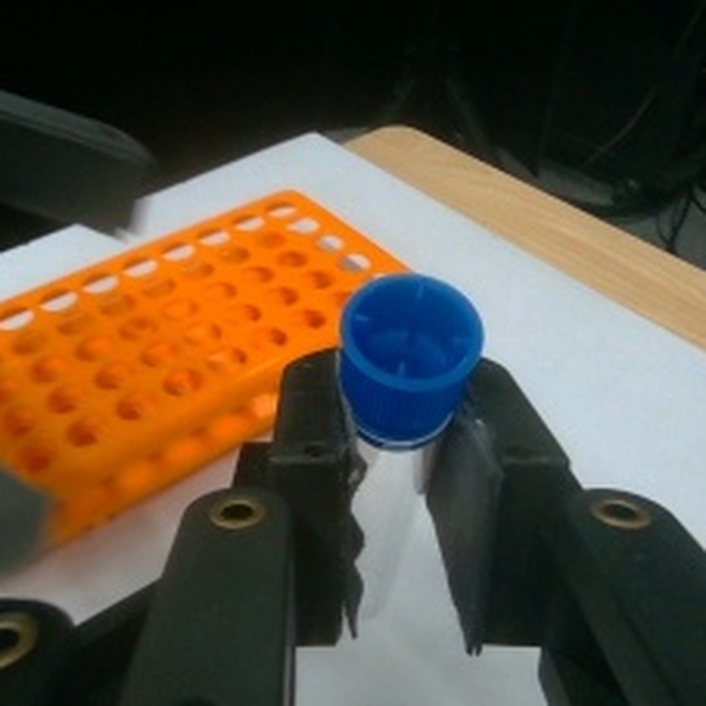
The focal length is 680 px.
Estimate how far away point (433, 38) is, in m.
1.44
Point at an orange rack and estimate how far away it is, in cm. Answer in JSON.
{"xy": [110, 374], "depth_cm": 30.4}
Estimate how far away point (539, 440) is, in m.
0.07
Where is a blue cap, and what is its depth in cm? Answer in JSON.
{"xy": [412, 331], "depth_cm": 7.1}
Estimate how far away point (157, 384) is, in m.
0.29
